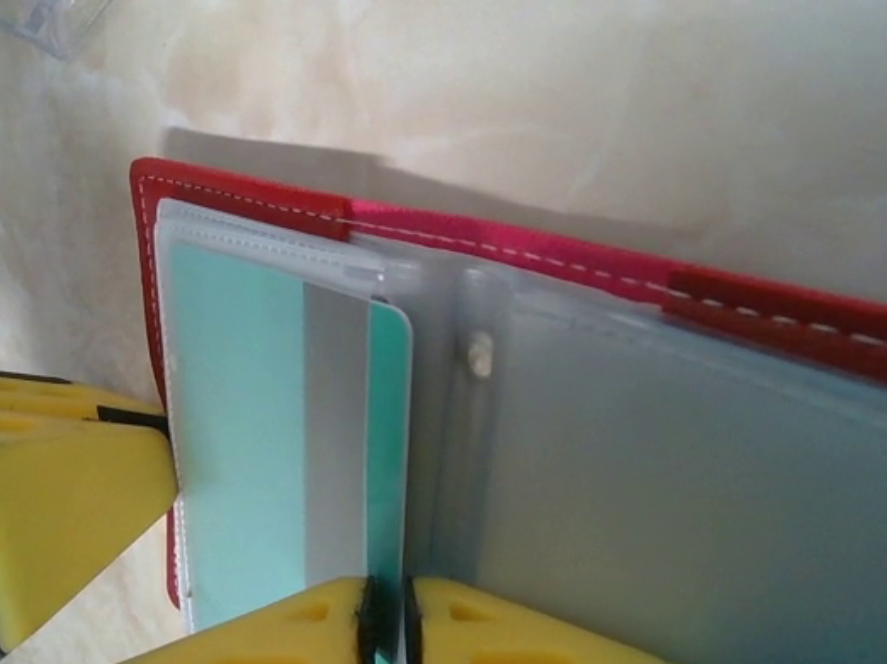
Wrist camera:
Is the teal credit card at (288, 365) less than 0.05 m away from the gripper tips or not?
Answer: Yes.
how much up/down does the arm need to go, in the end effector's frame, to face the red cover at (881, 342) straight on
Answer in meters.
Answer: 0.050 m up.
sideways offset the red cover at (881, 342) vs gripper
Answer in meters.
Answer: Close to 0.040 m to the right.
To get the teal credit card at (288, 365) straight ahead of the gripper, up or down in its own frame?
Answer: Shift up.
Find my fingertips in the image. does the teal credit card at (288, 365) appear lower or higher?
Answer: The teal credit card at (288, 365) is higher in the image.
